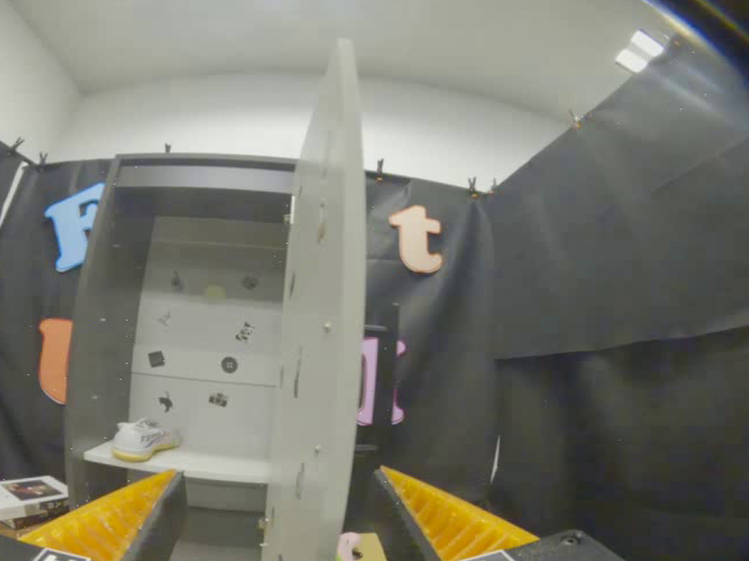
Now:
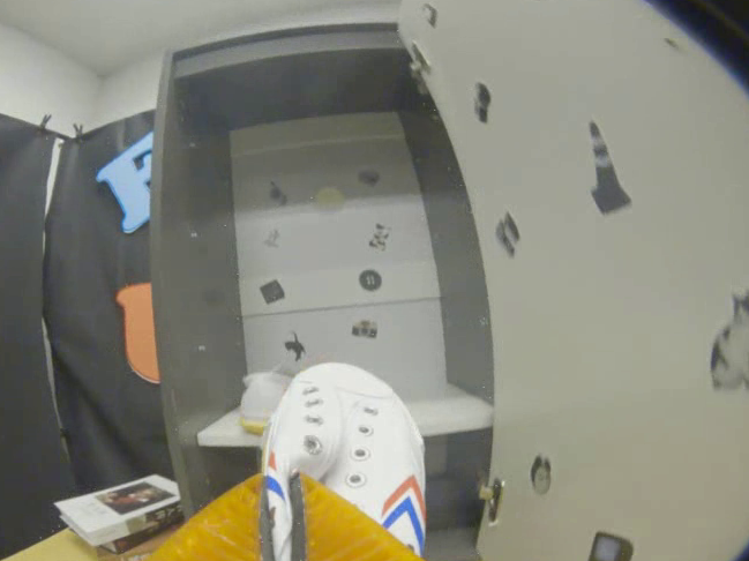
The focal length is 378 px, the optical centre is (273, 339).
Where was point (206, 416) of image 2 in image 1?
[91, 440]
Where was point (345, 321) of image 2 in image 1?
[206, 391]
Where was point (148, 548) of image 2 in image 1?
[36, 528]
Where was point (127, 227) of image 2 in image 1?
[60, 267]
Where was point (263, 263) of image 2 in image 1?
[154, 336]
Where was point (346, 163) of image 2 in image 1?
[238, 267]
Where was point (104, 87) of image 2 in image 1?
[81, 108]
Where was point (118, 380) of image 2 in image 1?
[28, 394]
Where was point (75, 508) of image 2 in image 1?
out of view
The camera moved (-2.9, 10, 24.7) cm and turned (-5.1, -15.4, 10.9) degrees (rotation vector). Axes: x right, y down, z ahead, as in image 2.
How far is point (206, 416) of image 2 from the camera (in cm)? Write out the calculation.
Match in image 1: (91, 440)
Lens distortion: too large to triangulate
Depth ≈ 48.3 cm
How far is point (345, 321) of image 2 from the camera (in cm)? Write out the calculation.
Match in image 1: (206, 391)
Lens distortion: too large to triangulate
Depth ≈ 65.2 cm
